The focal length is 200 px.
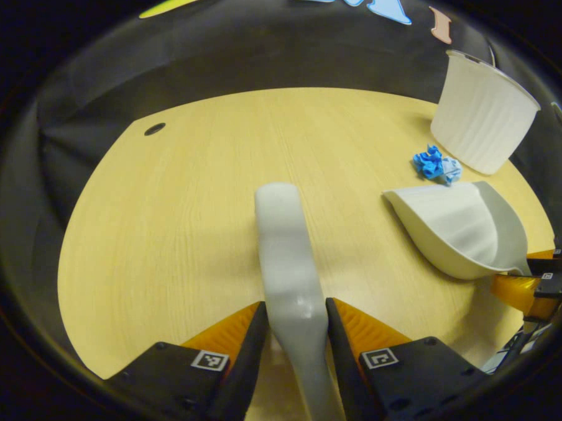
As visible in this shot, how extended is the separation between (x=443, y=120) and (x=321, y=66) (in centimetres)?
35.1

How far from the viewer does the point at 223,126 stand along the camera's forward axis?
13.11 inches

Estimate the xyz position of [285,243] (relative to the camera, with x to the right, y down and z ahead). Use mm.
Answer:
(3, 25, 130)

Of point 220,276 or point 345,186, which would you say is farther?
point 345,186

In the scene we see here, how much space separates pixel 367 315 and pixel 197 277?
151mm

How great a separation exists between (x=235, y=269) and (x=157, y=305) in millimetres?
98

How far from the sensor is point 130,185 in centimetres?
25.6

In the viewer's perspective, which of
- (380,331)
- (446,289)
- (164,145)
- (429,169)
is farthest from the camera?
(164,145)

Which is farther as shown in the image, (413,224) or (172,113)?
(172,113)

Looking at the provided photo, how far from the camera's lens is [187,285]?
0.164 metres

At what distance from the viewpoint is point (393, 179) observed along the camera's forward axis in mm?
243

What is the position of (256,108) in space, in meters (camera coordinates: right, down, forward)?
(-0.056, -0.247, 0.373)

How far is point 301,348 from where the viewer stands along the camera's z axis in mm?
92

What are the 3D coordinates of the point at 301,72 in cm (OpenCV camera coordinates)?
(4.8, -42.5, 41.5)

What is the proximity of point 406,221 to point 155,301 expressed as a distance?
0.278m

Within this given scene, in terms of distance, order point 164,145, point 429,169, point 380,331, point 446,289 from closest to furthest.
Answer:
point 380,331 → point 446,289 → point 429,169 → point 164,145

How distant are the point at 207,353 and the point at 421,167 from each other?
342mm

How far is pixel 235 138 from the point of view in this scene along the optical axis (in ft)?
1.001

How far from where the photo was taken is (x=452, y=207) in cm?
19.7

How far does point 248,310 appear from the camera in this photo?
0.122m

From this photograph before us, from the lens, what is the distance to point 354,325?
0.093 metres

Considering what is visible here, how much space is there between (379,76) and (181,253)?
0.688m
